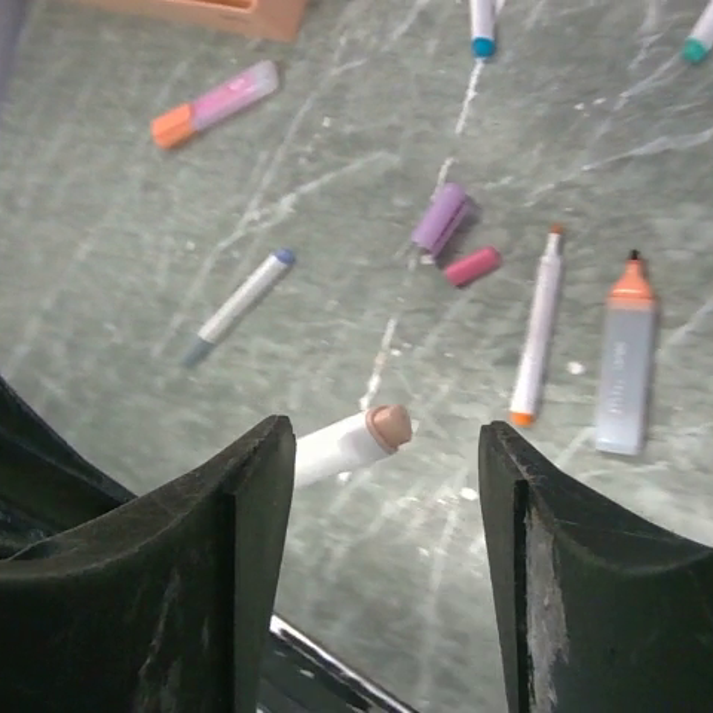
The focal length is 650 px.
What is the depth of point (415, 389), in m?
0.394
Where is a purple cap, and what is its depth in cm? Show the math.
Position in the image: (449, 207)
Edges: (421, 246), (461, 189)
Size in pixels = √((461 - 421)² + (246 - 189)²) = 70 px
Physical size ≈ 4.0 cm
Depth = focal length · physical size / size in pixels = 650 · 4.0 / 70 = 37.1 cm
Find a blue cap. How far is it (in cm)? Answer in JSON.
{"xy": [484, 45], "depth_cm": 38.0}
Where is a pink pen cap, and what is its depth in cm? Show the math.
Position in the image: (480, 260)
Edges: (449, 279), (498, 254)
Size in pixels = √((498 - 449)² + (279 - 254)²) = 55 px
Physical size ≈ 3.2 cm
Depth = focal length · physical size / size in pixels = 650 · 3.2 / 55 = 37.8 cm
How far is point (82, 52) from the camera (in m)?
0.575
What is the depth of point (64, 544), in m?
0.079
